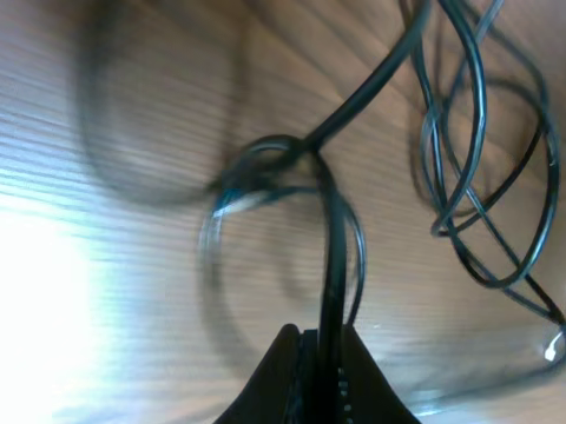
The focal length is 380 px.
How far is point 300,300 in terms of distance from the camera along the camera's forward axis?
23.2 centimetres

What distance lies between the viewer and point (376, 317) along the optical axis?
10.78 inches

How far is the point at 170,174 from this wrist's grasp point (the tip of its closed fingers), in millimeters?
105

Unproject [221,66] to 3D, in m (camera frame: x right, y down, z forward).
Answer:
(-0.025, -0.060, 0.161)

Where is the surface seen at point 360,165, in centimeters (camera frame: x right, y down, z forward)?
(4.4, -2.6, 21.4)

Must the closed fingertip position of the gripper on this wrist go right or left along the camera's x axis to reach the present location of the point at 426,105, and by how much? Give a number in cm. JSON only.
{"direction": "right", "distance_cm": 7.7}

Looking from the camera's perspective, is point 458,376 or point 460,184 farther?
point 458,376

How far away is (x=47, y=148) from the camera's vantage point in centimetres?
14.5

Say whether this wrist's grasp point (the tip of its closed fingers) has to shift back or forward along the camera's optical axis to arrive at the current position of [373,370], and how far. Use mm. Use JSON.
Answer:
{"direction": "back", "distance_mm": 26}

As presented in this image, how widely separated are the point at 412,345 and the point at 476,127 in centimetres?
18.2

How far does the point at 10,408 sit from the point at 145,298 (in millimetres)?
70

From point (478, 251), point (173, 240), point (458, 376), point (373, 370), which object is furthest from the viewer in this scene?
point (458, 376)

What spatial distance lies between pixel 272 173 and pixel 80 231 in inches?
3.38

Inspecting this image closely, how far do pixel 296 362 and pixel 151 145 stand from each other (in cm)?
11.6

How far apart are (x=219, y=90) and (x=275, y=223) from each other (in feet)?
0.24

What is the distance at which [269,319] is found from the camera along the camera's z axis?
226 mm

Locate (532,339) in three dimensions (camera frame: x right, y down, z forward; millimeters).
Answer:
(304, 156, 436)

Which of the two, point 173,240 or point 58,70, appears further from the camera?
point 173,240

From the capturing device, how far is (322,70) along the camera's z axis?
0.18 m

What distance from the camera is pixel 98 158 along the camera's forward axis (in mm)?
154

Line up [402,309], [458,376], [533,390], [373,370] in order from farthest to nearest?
[533,390] → [458,376] → [402,309] → [373,370]

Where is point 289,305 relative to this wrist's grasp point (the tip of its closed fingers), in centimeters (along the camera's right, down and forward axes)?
(-0.4, 2.2, 13.5)

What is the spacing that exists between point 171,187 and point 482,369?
0.40m

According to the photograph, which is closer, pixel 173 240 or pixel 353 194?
pixel 173 240

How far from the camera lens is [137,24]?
142 millimetres

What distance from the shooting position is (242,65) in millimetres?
164

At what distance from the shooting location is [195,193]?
0.18 meters
